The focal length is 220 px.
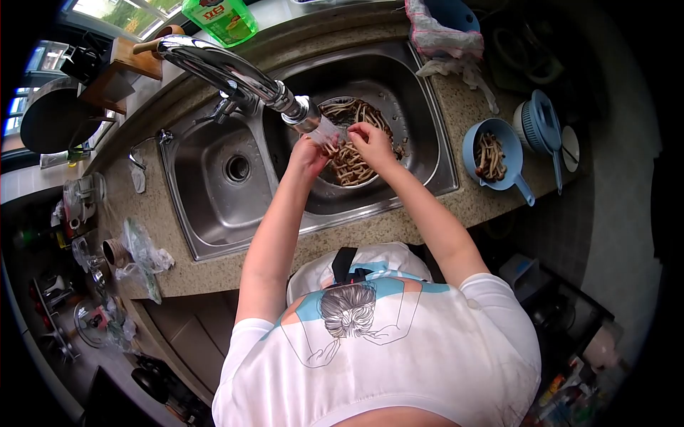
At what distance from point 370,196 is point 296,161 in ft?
1.012

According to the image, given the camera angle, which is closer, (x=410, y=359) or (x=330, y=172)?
(x=410, y=359)

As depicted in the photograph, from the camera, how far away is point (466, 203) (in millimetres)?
491

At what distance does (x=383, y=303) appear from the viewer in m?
0.221

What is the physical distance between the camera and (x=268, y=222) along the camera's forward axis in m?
0.365

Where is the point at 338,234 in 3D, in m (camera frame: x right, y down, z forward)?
(0.009, 0.059, 0.516)

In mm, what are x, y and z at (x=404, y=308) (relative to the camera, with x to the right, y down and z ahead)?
(74, 107, 209)

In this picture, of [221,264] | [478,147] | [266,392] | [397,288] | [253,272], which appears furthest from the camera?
[221,264]

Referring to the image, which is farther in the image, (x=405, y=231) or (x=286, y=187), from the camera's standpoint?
(x=405, y=231)

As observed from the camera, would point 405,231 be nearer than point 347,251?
No

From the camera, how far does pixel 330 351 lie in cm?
19.4

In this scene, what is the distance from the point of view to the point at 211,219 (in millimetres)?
682

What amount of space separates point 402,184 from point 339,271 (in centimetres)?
18.9

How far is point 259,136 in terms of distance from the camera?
1.659 ft

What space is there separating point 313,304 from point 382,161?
0.901 feet

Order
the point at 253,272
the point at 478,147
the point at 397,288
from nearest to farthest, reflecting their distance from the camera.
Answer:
the point at 397,288
the point at 253,272
the point at 478,147

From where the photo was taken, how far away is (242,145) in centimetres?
65.8

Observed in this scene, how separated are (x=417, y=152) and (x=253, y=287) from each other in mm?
615

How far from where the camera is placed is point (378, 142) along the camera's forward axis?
1.297 feet

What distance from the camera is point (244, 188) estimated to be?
2.271 feet

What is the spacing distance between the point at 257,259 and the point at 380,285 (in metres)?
0.195

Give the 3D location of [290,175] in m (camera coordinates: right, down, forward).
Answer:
(-0.082, -0.062, 0.400)

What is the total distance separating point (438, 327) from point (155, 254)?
2.342 feet
